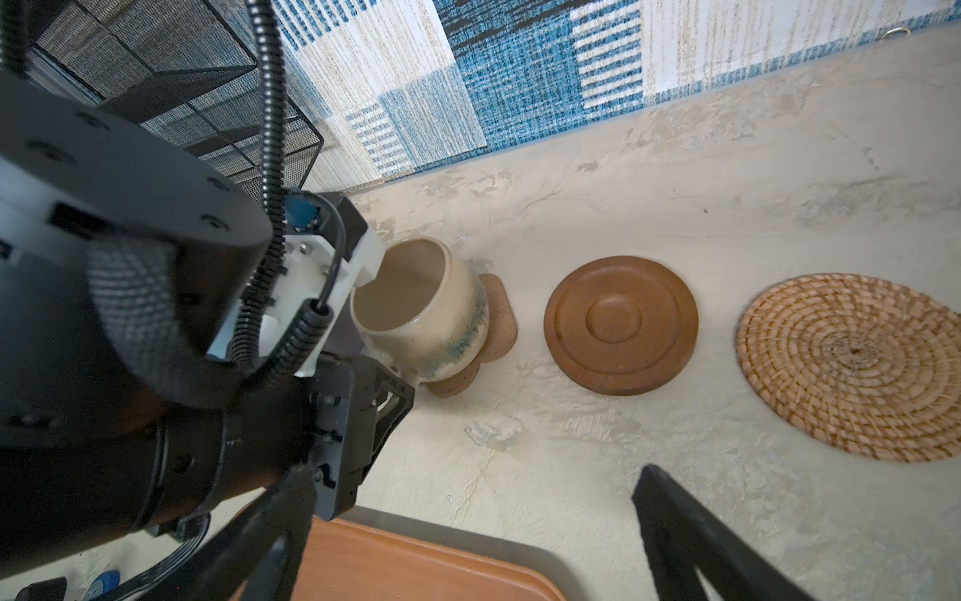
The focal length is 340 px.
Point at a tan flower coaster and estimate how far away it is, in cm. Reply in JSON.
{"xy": [499, 317], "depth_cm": 30.8}
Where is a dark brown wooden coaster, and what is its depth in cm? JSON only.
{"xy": [621, 324], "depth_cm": 25.8}
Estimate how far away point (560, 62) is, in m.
0.41
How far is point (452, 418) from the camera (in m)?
0.28
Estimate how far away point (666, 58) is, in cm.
38.3
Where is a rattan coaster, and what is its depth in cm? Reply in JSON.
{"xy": [852, 364], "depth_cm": 19.2}
